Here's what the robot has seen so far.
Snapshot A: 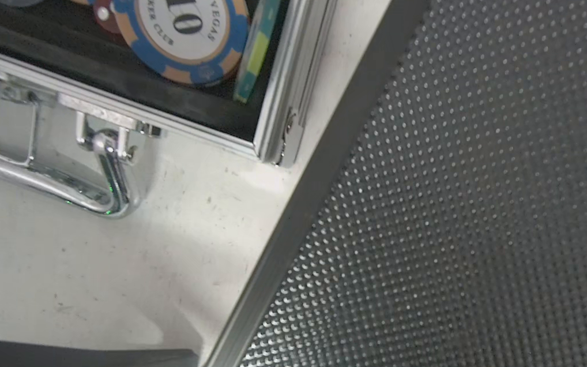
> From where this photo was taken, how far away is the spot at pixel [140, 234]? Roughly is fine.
6 inches
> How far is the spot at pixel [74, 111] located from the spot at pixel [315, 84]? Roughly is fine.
4 inches
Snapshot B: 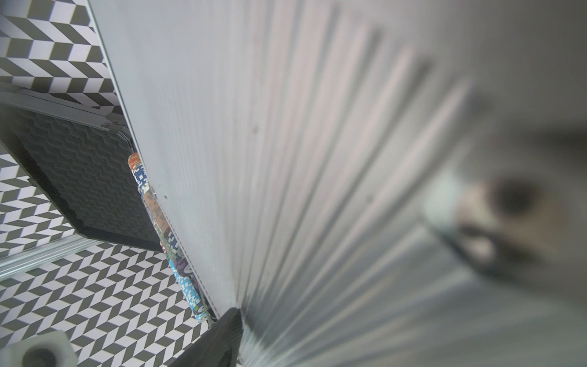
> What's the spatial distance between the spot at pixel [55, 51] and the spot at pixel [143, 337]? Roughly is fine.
24 inches
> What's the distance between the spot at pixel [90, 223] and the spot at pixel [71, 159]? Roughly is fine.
10 inches
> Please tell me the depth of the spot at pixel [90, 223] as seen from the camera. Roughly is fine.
21 inches
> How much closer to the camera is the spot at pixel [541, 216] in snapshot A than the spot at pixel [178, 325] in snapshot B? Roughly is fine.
19 inches
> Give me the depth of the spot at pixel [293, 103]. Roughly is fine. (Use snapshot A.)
6 inches
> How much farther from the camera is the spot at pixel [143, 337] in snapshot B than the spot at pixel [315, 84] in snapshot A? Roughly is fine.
16 inches
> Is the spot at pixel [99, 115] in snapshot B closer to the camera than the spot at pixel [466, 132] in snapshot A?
no
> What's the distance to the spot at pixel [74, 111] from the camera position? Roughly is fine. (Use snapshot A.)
6 inches
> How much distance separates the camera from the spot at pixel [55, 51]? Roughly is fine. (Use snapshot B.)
12 inches
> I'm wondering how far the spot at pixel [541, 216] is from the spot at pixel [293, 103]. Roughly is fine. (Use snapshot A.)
3 inches
